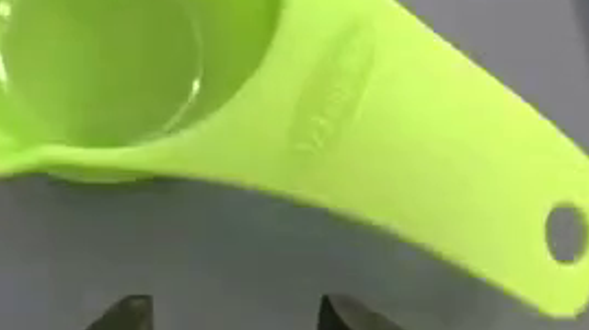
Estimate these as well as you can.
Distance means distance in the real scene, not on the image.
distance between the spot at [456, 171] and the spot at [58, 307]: 7.7 cm
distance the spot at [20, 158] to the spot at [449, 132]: 6.8 cm
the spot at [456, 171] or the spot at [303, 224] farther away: the spot at [303, 224]
